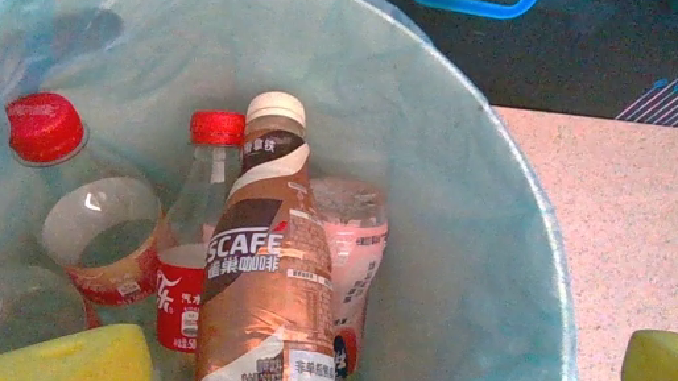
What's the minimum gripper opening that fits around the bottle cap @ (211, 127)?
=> About 18 mm
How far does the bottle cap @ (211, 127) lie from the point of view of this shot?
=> About 276 mm
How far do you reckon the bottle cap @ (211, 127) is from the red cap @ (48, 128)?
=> About 77 mm
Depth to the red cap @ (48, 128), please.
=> About 222 mm
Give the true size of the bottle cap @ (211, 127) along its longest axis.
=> About 28 mm
